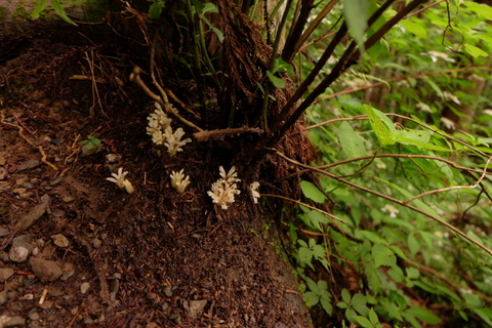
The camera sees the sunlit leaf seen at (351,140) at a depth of 54 cm.
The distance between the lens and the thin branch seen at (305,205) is 59 cm.
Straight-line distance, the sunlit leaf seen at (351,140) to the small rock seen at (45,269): 47 cm.
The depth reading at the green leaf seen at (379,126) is 46 cm.
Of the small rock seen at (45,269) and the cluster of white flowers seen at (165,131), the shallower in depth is the small rock.
